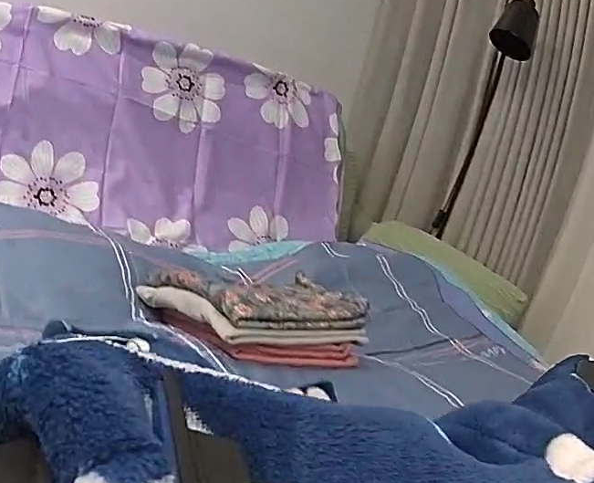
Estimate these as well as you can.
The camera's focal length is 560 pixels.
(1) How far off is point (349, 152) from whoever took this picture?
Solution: 192.1 centimetres.
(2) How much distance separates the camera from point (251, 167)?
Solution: 149.6 centimetres.
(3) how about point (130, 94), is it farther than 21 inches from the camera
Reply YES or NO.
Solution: YES.
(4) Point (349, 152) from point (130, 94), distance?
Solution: 85.9 centimetres.
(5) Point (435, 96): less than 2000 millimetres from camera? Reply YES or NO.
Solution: YES.
